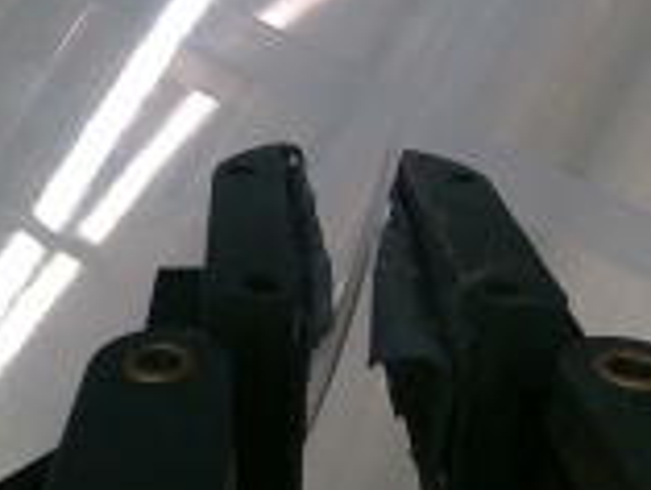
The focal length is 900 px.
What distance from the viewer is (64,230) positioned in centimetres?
27.4

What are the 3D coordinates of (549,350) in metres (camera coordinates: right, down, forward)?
(0.020, 0.009, 0.082)

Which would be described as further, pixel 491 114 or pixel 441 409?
pixel 491 114

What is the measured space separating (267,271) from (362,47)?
0.716ft

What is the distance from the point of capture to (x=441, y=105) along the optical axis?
0.948 ft

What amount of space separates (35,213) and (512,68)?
15.9 centimetres

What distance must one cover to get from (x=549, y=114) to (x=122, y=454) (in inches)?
9.83

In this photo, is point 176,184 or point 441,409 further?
point 176,184

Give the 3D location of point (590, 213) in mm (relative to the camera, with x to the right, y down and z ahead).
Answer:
(81, -10, 283)

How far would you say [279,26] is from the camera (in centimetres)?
29.3

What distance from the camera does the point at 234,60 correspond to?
29.0 cm

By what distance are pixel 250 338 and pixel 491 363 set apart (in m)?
0.02

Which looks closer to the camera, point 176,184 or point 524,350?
point 524,350

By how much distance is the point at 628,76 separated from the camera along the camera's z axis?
0.30 m

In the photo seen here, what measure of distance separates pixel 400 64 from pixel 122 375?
0.767 feet

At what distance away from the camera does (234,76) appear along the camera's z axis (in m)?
0.29

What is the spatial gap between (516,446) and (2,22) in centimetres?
26.0

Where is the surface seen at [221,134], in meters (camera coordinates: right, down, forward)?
(-0.033, -0.035, 0.283)

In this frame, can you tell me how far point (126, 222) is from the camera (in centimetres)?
27.4

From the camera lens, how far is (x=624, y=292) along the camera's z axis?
0.28 m

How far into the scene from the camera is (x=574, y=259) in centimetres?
27.9
